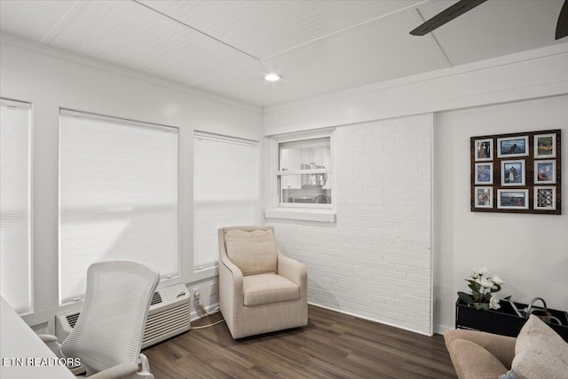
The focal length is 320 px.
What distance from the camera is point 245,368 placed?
8.04 feet

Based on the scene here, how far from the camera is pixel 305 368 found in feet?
8.04

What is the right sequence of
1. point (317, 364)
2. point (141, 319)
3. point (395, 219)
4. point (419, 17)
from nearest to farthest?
1. point (141, 319)
2. point (419, 17)
3. point (317, 364)
4. point (395, 219)

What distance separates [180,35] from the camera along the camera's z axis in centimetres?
228

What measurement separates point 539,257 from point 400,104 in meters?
1.76

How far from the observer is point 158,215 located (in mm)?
3184

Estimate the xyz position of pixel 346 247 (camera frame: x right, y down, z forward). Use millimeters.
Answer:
(695, 641, 3580)

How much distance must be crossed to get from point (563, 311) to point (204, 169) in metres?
3.44

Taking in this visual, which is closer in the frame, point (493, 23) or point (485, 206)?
point (493, 23)

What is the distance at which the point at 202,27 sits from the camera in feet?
7.06

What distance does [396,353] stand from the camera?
2674mm

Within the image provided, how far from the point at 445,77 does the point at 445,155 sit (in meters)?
0.71

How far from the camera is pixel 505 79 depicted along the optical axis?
2648mm

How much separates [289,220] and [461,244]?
75.6 inches

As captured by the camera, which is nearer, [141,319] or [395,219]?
[141,319]

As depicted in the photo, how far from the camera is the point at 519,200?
8.72 ft

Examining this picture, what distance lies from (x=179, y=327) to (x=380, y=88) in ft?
10.0

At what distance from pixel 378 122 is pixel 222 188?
74.9 inches

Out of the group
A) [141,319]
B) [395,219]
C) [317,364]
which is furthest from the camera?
[395,219]

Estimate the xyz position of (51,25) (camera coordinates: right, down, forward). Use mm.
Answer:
(-1541, -1090, 2139)

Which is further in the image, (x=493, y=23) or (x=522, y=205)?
(x=522, y=205)

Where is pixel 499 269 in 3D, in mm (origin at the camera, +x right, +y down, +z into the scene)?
(1846, 685, 2764)

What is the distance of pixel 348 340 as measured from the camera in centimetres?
292
